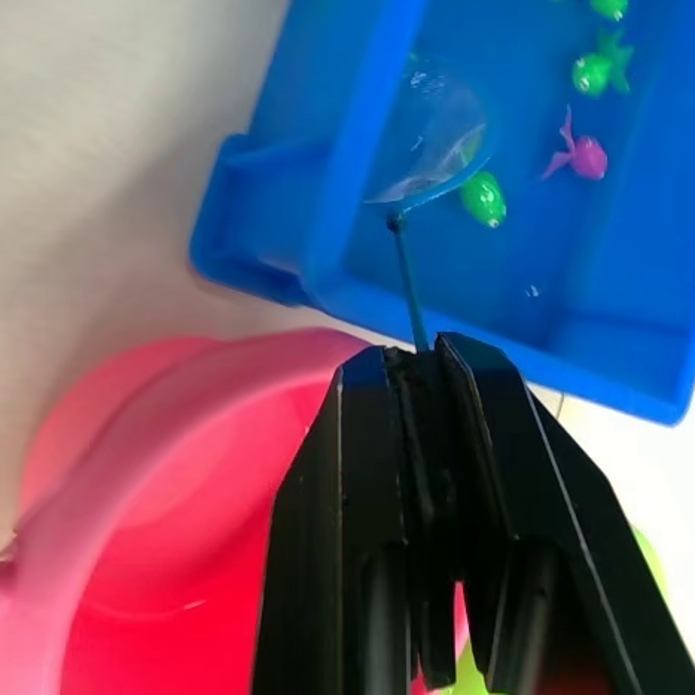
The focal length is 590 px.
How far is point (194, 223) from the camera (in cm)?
18.8
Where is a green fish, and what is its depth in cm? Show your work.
Location: (484, 200)
Endpoints: (465, 210), (501, 192)
Size in the image = √((501 − 465)² + (210 − 192)²) = 40 px
Actual size ≈ 1.6 cm
Depth = focal length × actual size ÷ size in the image = 590 × 1.6 ÷ 40 = 23.6 cm
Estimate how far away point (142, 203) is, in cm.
17.8
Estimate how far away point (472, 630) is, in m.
0.067
